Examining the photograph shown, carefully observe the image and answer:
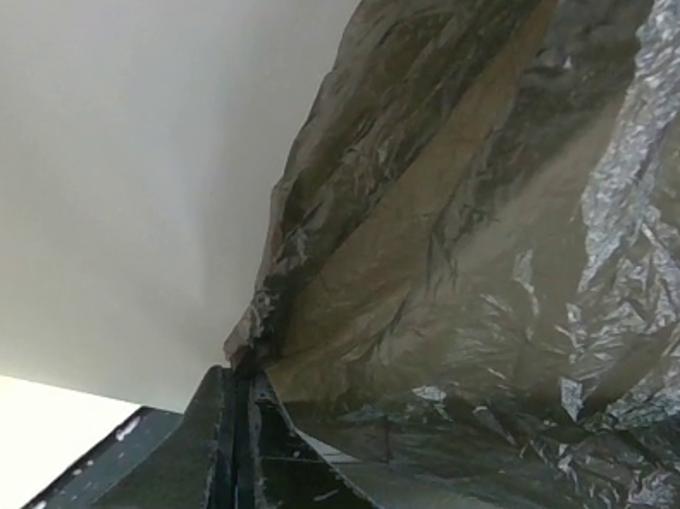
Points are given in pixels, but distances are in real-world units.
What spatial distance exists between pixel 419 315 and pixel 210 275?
46 mm

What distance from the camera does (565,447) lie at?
0.140 m

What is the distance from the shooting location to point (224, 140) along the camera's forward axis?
0.139 metres

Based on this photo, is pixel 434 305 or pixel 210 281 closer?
pixel 434 305

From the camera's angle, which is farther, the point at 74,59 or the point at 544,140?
the point at 74,59

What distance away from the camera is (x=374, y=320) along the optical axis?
133 mm

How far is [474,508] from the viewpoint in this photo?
5.52 inches

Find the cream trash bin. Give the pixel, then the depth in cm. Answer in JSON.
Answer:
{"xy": [47, 133], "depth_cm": 15.6}

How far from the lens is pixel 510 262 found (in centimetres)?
12.6

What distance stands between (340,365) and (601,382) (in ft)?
0.150

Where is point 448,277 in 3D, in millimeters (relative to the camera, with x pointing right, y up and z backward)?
(18, -4, -128)

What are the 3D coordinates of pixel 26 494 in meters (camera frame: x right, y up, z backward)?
(-0.132, -0.101, -0.293)

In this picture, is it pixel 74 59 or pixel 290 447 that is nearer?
pixel 290 447

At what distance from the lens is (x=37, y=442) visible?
299 mm

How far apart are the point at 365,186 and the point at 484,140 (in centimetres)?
2.1

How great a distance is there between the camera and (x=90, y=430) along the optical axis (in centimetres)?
32.7

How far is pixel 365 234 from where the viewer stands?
132 mm

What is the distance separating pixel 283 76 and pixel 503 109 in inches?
1.48
